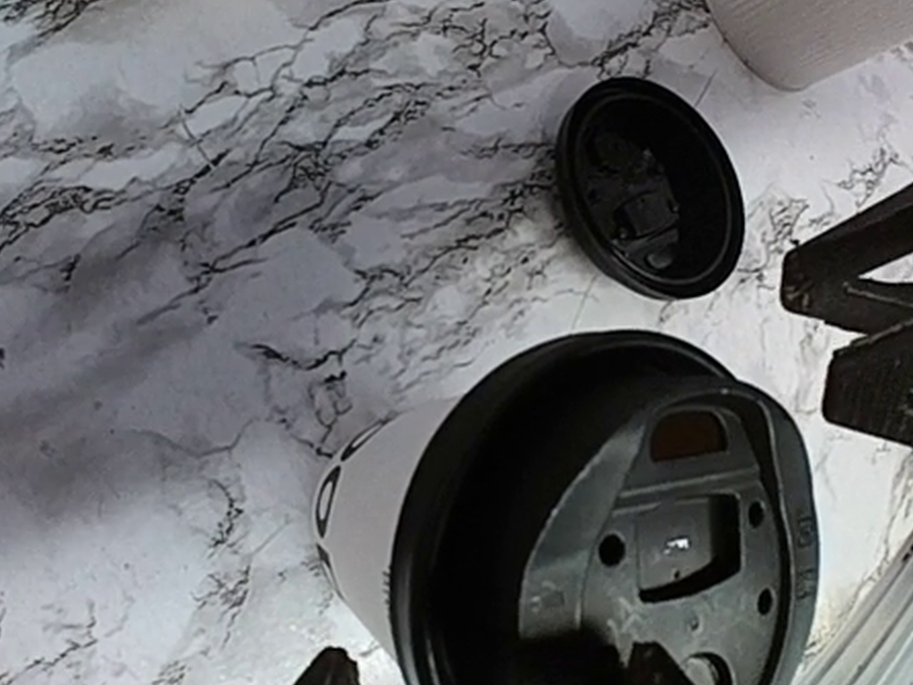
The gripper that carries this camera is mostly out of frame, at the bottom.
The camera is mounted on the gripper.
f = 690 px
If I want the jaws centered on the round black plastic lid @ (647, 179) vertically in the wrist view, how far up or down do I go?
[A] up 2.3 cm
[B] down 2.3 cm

A

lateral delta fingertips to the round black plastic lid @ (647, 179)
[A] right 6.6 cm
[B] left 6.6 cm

A

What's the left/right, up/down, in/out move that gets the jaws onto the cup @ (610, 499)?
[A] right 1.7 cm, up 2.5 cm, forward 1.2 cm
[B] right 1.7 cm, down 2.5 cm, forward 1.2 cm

A

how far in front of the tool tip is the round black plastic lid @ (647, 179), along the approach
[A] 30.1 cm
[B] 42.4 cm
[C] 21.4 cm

C

